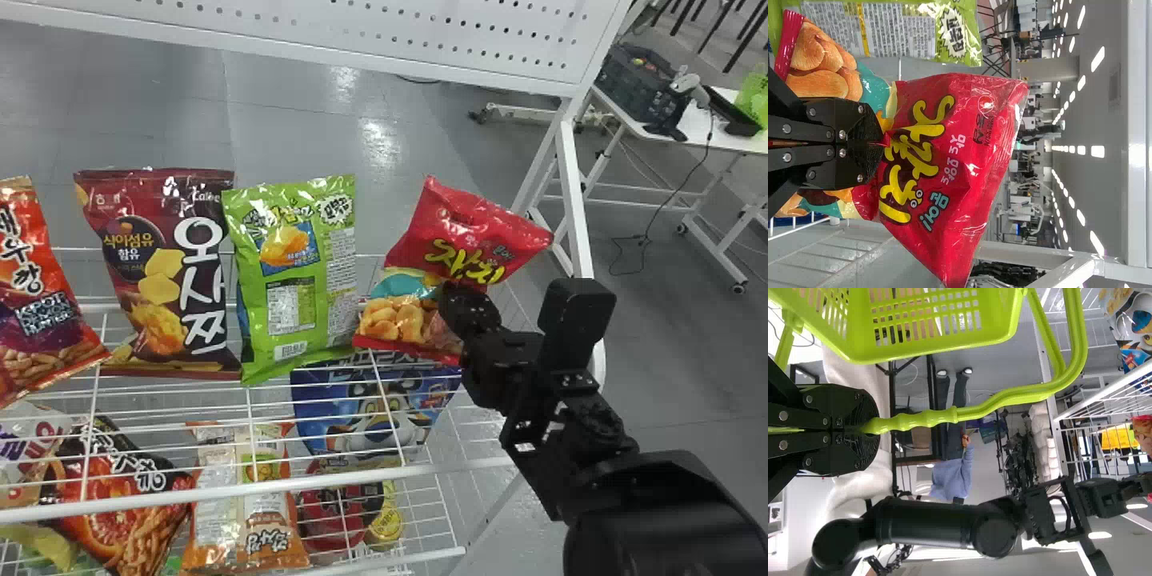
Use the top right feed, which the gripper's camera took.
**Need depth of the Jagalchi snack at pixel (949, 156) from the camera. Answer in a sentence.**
It's roughly 16.7 centimeters from the lens.

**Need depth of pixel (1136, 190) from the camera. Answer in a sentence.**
It's roughly 21.4 centimeters from the lens.

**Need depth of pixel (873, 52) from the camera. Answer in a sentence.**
It's roughly 25.4 centimeters from the lens.

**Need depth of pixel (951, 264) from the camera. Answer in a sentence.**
It's roughly 16.5 centimeters from the lens.

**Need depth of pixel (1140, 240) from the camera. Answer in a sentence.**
It's roughly 21.3 centimeters from the lens.

